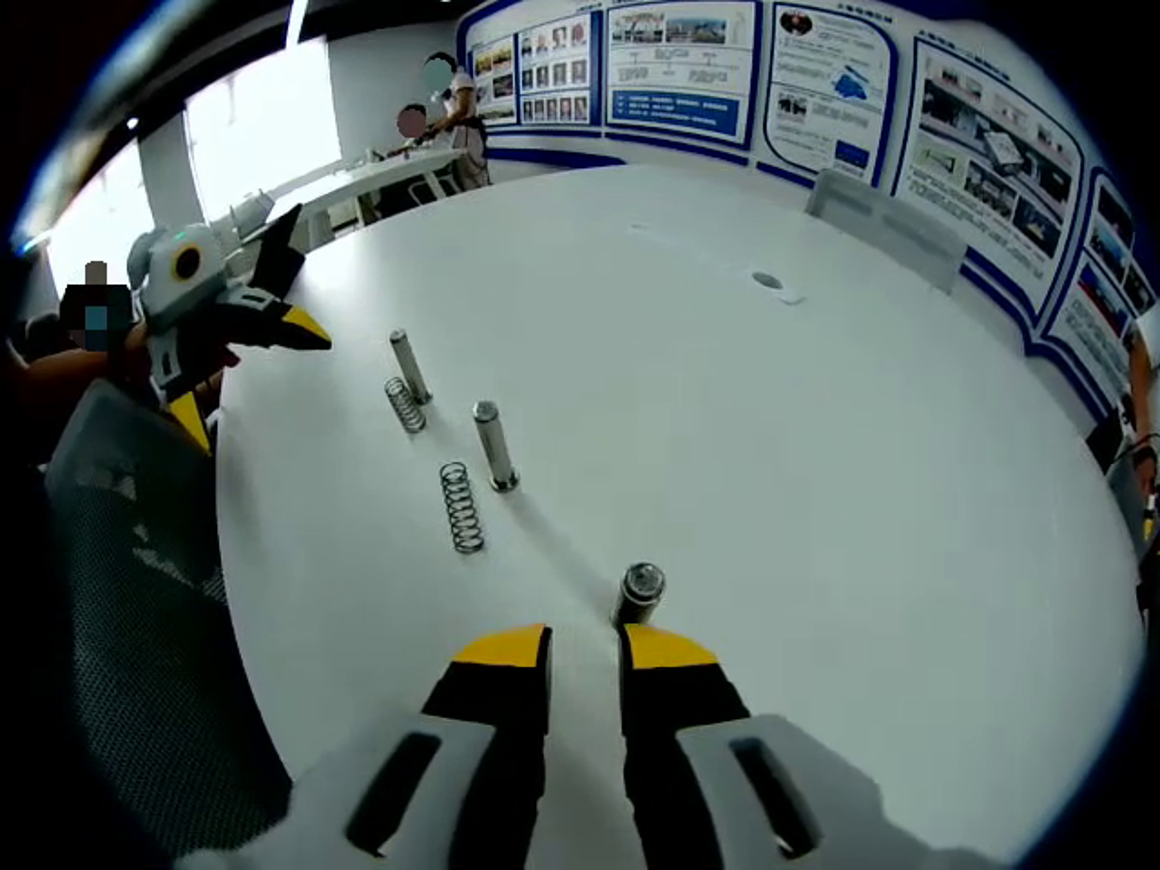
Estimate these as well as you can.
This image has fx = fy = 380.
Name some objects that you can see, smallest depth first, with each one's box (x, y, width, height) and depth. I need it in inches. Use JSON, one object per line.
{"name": "metal cylinder", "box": [613, 562, 52, 63], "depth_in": 4.7}
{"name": "white table", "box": [218, 167, 924, 701], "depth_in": 7.2}
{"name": "metal spring", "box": [440, 462, 44, 93], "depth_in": 7.9}
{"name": "metal cylinder", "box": [473, 401, 45, 92], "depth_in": 8.0}
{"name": "metal cylinder", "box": [390, 330, 41, 74], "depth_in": 8.3}
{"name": "metal spring", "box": [384, 377, 42, 56], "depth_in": 9.4}
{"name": "white table", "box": [266, 147, 198, 101], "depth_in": 49.3}
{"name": "white chair", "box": [328, 199, 33, 35], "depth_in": 117.6}

